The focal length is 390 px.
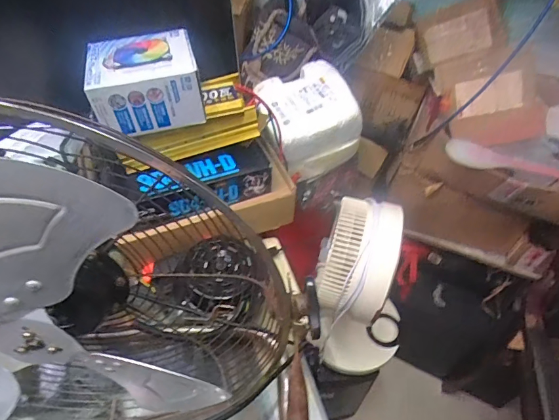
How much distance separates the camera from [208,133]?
23.51 inches

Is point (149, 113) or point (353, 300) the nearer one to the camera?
point (149, 113)

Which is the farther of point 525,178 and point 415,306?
point 415,306

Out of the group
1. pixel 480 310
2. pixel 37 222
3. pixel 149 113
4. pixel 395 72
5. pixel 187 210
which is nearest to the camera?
pixel 37 222

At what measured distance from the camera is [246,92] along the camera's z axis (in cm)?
65.2

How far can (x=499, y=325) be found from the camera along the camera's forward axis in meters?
1.159

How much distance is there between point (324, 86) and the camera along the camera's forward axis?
2.802 feet

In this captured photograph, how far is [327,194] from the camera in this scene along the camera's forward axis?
2.944 ft

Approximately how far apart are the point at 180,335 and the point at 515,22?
3.411ft

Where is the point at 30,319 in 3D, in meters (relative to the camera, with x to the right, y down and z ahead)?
(-0.192, 0.085, 0.301)

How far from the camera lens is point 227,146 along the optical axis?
633mm

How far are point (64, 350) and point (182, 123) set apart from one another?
0.338 metres

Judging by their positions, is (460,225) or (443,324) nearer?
(460,225)

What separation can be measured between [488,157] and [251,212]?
53.2 cm

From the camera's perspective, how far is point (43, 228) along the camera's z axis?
0.253 metres

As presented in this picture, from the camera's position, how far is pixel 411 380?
1456mm

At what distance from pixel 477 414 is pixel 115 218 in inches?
62.55

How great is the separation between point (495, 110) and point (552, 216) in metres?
0.273

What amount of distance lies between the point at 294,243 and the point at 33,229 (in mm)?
738

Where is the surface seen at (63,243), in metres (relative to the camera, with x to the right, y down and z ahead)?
(-0.148, 0.023, 0.266)

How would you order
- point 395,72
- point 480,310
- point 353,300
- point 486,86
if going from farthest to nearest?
point 480,310
point 395,72
point 486,86
point 353,300

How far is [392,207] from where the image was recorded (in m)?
0.820

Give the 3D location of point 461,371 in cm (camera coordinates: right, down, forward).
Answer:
(59.2, 52.4, 125.3)
